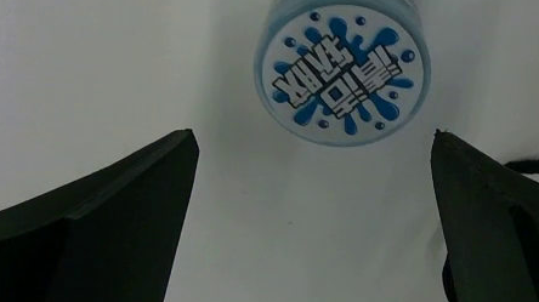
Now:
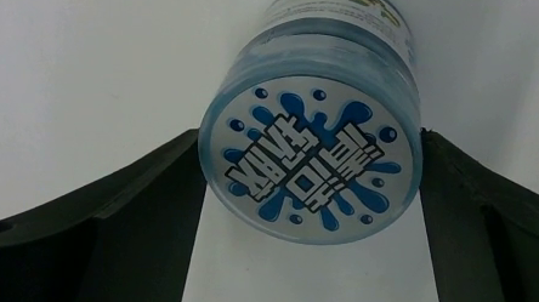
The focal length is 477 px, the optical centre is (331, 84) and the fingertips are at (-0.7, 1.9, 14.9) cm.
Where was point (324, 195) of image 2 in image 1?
[349, 104]
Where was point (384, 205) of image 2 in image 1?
[395, 114]
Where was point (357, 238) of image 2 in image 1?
[370, 141]
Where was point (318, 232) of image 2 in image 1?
[339, 135]
